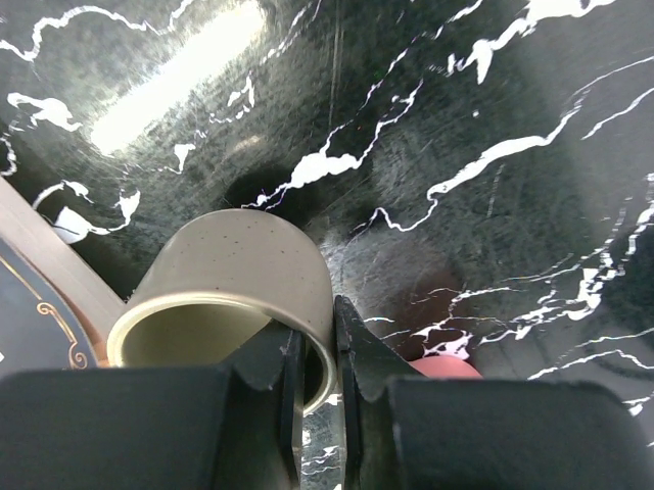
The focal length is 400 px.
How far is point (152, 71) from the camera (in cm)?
13.9
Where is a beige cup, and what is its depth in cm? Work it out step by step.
Position in the image: (237, 270)
Edge pixels: (143, 277), (332, 324)
Size in the image = √((332 − 143)² + (324 − 277)²) = 195 px
Actual size ≈ 5.3 cm
Depth = focal length × actual size ÷ size in the image = 400 × 5.3 ÷ 195 = 10.9 cm
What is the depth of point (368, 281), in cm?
18.6
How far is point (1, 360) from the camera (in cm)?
17.3
